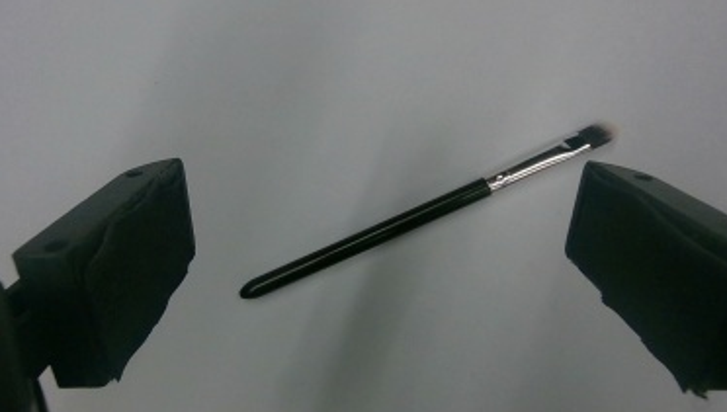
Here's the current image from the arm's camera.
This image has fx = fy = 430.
(1) Does the brush at column 425, row 215 or point column 612, row 202 sit farther from the camera?
Solution: the brush at column 425, row 215
(2) So how far away from us is point column 690, row 346 in this picture? Round it.
Solution: 7 cm
(3) Along the viewing direction, how far away is point column 215, row 266? Round it.
Solution: 17 cm
(4) what's the real distance point column 215, row 266 to the brush at column 425, row 215
Round it.
Solution: 9 cm
(5) How far do you reckon point column 163, row 88 is from point column 311, row 338? Round it.
Solution: 12 cm
